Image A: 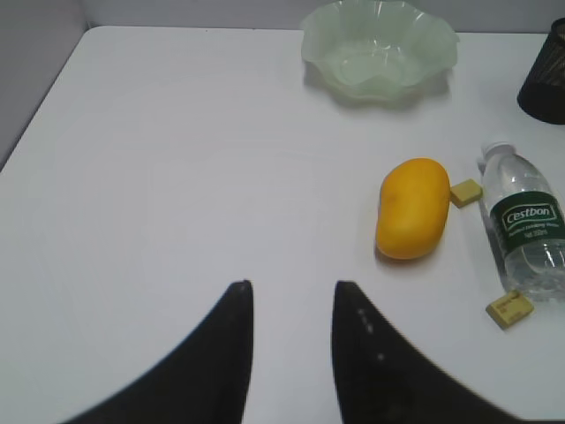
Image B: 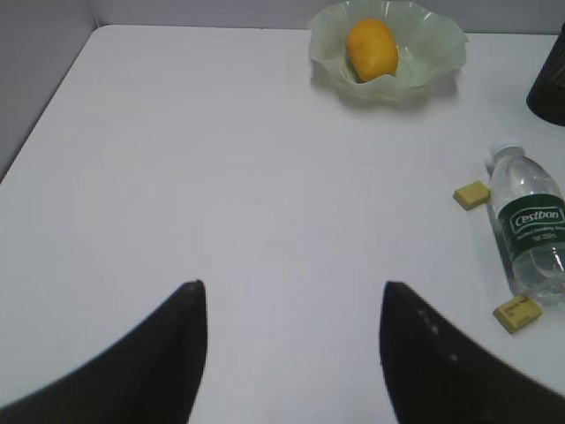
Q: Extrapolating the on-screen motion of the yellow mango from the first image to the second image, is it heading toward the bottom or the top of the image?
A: the top
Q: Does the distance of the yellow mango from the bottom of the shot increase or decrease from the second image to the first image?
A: decrease
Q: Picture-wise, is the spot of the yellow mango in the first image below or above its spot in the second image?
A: below
